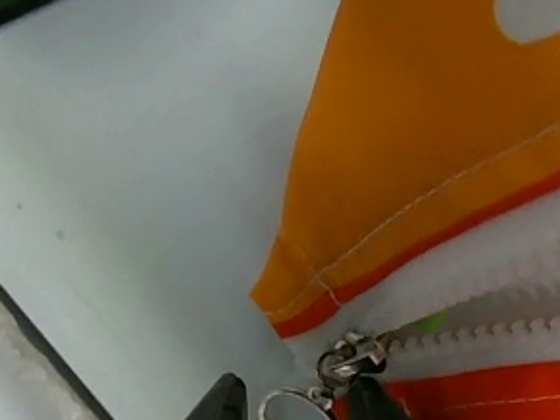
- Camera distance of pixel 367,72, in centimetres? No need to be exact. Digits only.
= 10
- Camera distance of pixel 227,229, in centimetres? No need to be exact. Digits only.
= 15
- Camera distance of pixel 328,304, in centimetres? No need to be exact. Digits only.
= 13
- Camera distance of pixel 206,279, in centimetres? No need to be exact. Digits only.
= 16
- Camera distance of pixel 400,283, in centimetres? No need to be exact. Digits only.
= 11
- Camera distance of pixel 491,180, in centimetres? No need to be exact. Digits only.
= 9
